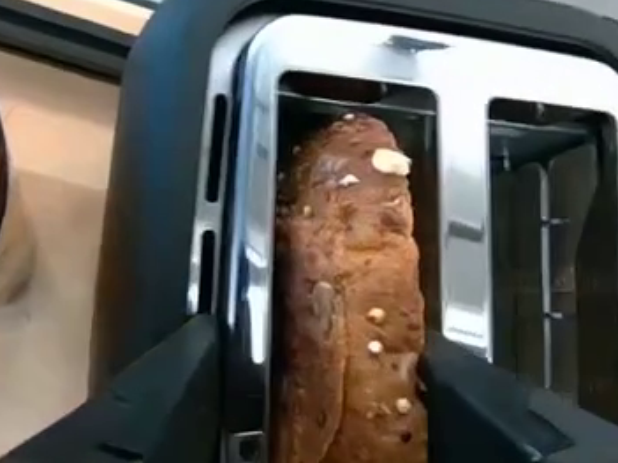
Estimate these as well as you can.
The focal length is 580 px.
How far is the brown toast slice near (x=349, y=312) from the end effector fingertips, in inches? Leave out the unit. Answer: 0.8
